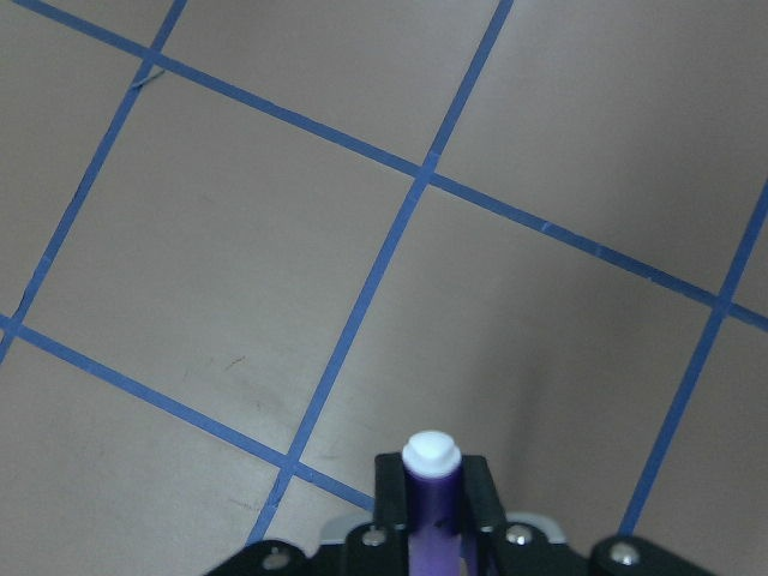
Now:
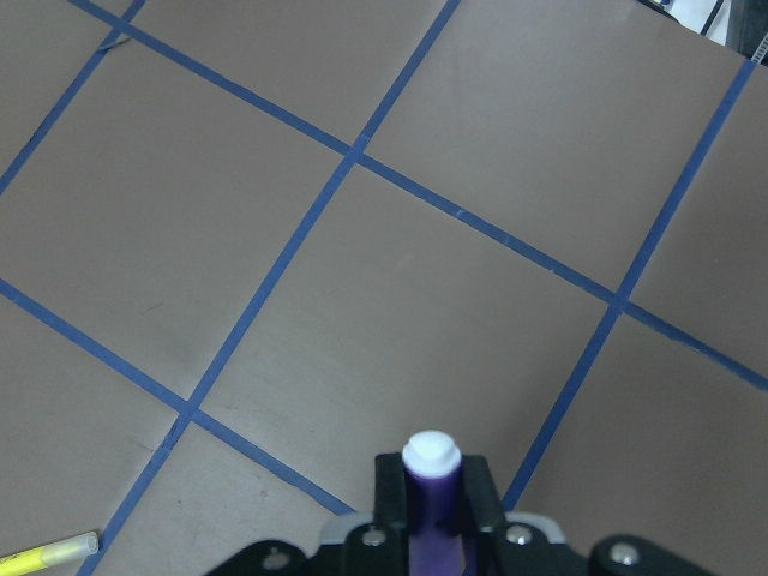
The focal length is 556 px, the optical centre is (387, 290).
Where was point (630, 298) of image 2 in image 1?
[733, 299]
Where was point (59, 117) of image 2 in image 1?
[102, 166]
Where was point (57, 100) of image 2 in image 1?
[96, 147]
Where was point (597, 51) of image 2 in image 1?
[671, 33]
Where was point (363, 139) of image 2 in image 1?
[432, 157]
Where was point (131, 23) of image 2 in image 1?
[162, 53]
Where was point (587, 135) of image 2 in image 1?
[670, 128]
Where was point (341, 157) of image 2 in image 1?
[411, 180]
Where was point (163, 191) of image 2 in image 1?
[227, 236]
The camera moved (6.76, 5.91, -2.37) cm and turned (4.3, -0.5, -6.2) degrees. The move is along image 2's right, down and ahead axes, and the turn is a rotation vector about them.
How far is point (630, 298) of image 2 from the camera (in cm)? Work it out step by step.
Same point in image 1: (733, 299)
Lens distortion: small
Without the rotation = (733, 299) rotated by (-4.3, 0.5, 6.2) degrees = (737, 379)
Parallax in x = 737 - 630 = 107 px
Pixels from centre = 737 - 387 = 350 px
Depth = (focal length * move right - pixels from centre * move ahead) / parallax = (556 * 6.76 - 350 * (-2.37)) / 107 = (3758.56 - (-829.5)) / 107 = 4588.06 / 107 = 42.9 cm
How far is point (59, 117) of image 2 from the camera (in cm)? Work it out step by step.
Same point in image 1: (102, 166)
Lens distortion: small
Without the rotation = (102, 166) rotated by (-4.3, 0.5, 6.2) degrees = (125, 181)
Parallax in x = 125 - 59 = 66 px
Pixels from centre = 125 - 387 = -262 px
Depth = (focal length * move right - pixels from centre * move ahead) / parallax = (556 * 6.76 - (-262) * (-2.37)) / 66 = (3758.56 - 620.94) / 66 = 3137.62 / 66 = 47.5 cm
